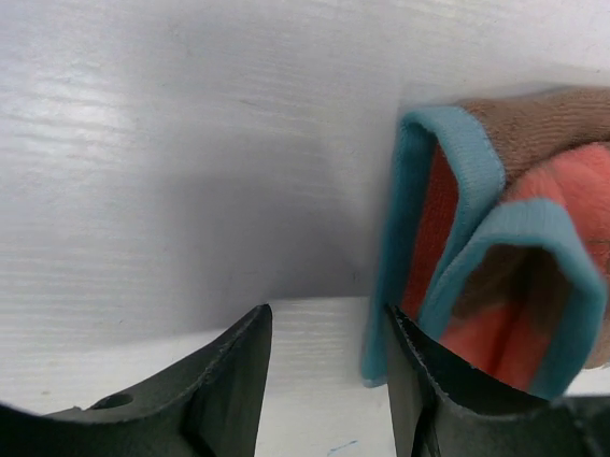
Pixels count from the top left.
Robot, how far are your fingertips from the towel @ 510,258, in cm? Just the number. 6.4
